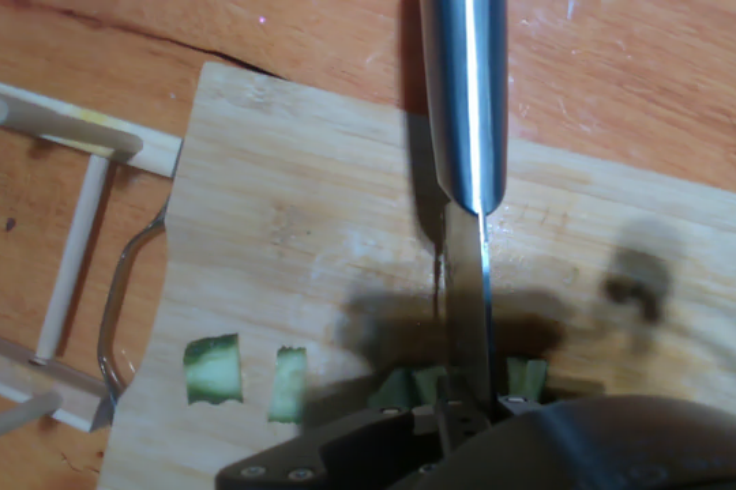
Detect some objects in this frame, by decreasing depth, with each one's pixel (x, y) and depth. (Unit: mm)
green cucumber piece: [211, 365]; 284 mm
green cucumber piece: [288, 400]; 280 mm
green cucumber piece: [400, 389]; 273 mm
green cucumber piece: [425, 380]; 271 mm
green cucumber piece: [526, 377]; 261 mm

